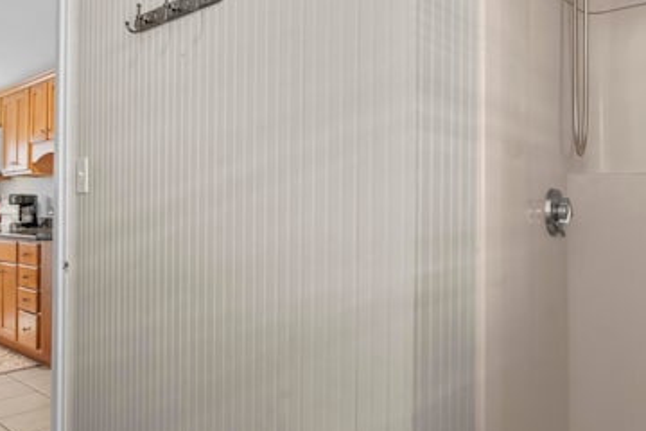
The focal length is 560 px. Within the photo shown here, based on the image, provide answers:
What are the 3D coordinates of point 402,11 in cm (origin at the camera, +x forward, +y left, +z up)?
(113, -17, 42)

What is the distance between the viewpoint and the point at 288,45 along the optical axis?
4.50 feet

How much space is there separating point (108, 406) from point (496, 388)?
136cm

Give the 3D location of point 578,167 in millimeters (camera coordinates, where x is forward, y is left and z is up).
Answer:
(1938, -922, 171)

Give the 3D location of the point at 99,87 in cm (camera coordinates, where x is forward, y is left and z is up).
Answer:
(207, 80, 46)

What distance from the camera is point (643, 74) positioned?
6.28ft

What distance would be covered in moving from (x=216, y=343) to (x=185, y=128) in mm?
627

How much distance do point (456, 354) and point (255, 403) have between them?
0.55 m

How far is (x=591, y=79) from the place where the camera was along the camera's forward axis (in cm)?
199

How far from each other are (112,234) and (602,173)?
174 cm

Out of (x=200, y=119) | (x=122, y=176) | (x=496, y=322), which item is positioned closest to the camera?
(x=496, y=322)

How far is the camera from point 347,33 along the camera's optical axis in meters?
1.24

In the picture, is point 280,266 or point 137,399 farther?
point 137,399

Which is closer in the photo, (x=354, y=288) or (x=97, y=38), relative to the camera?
(x=354, y=288)

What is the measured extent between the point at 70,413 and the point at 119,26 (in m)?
1.46

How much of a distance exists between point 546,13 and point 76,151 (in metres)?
1.74

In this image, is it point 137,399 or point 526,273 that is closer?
point 526,273

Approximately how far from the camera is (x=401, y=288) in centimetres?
115

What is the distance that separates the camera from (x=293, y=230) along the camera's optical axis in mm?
1365

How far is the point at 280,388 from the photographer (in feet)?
4.58

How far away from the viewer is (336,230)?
1270mm

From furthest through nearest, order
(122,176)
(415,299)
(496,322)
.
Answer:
(122,176) → (496,322) → (415,299)

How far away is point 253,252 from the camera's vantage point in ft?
4.82
